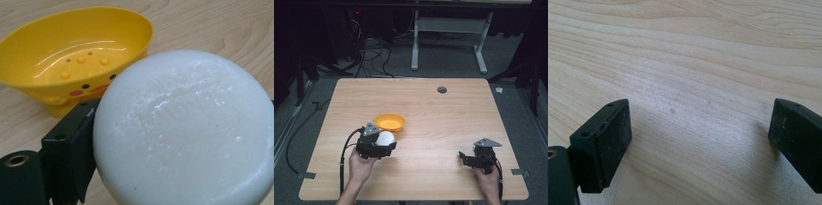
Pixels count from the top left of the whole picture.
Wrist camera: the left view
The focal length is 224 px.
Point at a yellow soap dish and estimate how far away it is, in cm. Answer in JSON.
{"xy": [71, 55], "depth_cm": 20.1}
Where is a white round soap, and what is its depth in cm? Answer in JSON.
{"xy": [187, 134], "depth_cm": 7.1}
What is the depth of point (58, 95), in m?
0.16
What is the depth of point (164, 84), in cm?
7.8
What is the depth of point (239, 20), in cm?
30.5
